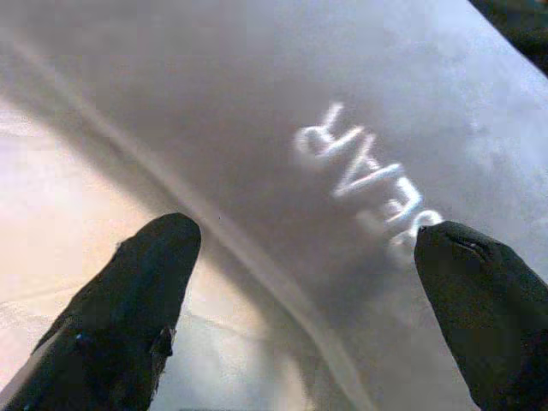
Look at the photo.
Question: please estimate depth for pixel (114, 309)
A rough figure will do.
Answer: about 6 cm

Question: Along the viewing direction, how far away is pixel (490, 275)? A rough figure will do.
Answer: about 7 cm

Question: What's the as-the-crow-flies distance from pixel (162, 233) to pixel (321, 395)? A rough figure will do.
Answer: about 17 cm

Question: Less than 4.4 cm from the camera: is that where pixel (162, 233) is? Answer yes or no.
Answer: no

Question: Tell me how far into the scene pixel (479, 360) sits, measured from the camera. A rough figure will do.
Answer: about 7 cm

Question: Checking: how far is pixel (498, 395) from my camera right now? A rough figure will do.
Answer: about 7 cm

